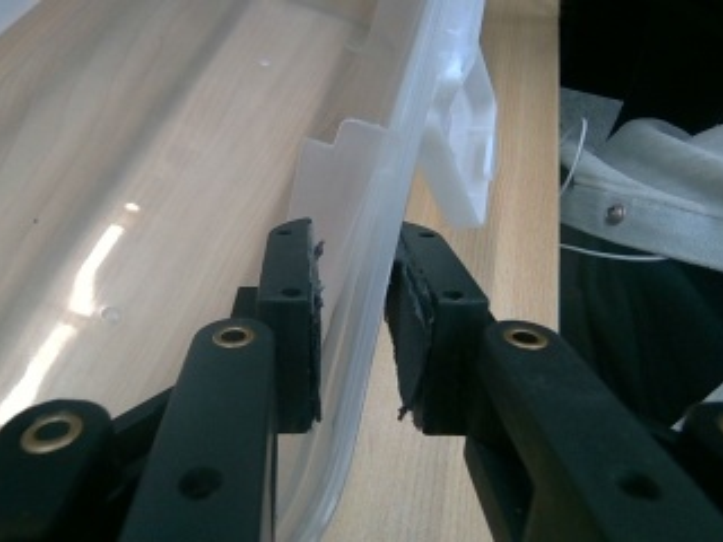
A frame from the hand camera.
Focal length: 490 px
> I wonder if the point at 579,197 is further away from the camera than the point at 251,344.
yes
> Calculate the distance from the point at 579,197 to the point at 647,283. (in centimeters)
The distance is about 6.4 centimetres.
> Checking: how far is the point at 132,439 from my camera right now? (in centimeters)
Depth: 6.5 centimetres.
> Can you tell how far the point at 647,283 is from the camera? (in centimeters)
Roughly 23.7 centimetres.
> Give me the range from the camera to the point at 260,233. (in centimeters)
It's 20.3 centimetres away.
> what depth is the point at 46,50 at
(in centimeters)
Estimated at 22.9 centimetres.
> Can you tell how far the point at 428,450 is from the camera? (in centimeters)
Depth: 17.3 centimetres.
